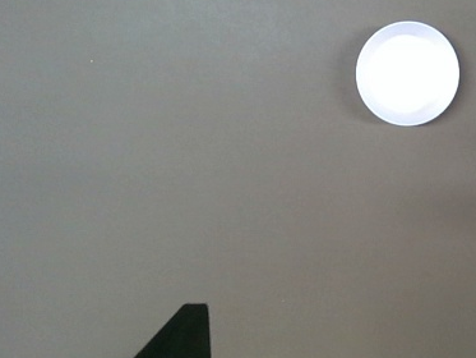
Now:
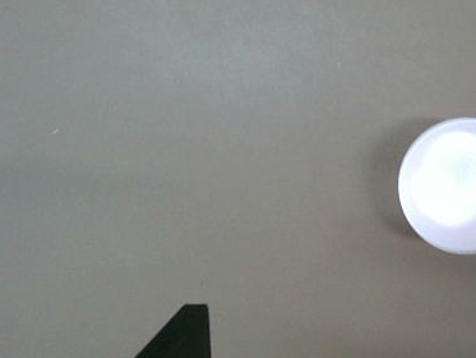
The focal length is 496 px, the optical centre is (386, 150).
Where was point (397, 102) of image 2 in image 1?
[353, 16]
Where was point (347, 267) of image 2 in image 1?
[326, 148]
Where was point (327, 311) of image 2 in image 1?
[313, 183]
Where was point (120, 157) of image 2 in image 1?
[144, 77]
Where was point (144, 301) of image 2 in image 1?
[174, 186]
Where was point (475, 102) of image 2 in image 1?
[413, 11]
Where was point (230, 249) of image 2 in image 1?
[235, 142]
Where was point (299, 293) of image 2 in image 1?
[291, 171]
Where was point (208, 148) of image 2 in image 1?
[211, 64]
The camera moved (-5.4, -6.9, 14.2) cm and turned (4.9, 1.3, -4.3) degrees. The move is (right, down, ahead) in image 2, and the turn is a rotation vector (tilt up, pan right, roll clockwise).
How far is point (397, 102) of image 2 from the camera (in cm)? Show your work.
Match in image 1: (353, 16)
Lens distortion: small
Corrected for the turn = (353, 16) rotated by (-4.9, -1.3, 4.3) degrees = (351, 58)
Disparity in x = 351 - 397 = -46 px
Pixels from centre = 351 - 386 = -35 px
Depth = (focal length * move right - pixels from centre * move ahead) / disparity = (496 * (-5.4) - (-35) * 14.2) / (-46) = (-2678.4 - (-497)) / (-46) = -2181.4 / (-46) = 47.4 cm
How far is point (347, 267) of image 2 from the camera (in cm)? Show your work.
Match in image 1: (326, 148)
Lens distortion: small
Corrected for the turn = (326, 148) rotated by (-4.9, -1.3, 4.3) degrees = (313, 186)
Disparity in y = 186 - 267 = -81 px
Pixels from centre = 186 - 150 = 36 px
Depth = (focal length * move down - pixels from centre * move ahead) / disparity = (496 * (-6.9) - 36 * 14.2) / (-81) = (-3422.4 - 511.2) / (-81) = -3933.6 / (-81) = 48.6 cm
